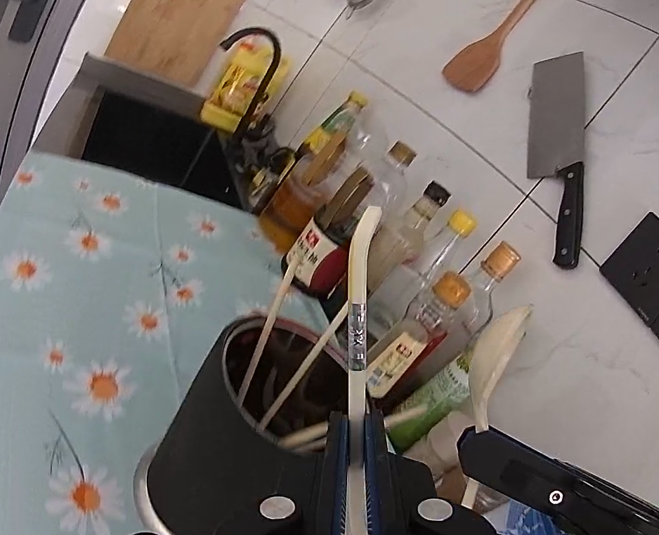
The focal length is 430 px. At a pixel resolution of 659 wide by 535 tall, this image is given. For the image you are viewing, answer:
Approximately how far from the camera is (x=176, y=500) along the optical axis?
0.803ft

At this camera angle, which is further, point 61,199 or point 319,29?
point 319,29

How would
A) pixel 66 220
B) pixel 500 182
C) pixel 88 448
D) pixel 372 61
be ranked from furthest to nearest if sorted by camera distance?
pixel 372 61 → pixel 500 182 → pixel 66 220 → pixel 88 448

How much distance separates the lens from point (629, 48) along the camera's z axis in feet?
1.345

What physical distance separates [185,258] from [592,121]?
1.795 ft

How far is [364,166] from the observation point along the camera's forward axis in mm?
600

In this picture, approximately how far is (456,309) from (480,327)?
0.043 metres

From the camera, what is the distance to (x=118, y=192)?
578 mm

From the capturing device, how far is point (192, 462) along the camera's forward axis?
22.7cm

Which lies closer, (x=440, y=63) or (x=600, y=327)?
(x=600, y=327)

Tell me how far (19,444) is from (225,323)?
28.8cm

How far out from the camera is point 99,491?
0.851 ft

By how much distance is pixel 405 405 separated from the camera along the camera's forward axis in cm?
49.2

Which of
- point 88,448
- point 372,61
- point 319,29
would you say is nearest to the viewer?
point 88,448

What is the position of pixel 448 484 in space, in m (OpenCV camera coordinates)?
(0.125, 0.229, 0.407)

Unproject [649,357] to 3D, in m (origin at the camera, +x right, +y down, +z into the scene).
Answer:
(0.316, 0.081, 0.338)

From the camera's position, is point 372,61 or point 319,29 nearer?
point 372,61

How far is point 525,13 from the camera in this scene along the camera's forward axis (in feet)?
1.813

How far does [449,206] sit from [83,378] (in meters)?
0.501

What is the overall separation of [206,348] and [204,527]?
230 millimetres

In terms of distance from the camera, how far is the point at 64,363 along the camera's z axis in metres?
0.327

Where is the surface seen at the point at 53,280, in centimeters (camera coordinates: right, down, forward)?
(-29.0, 0.5, 38.8)
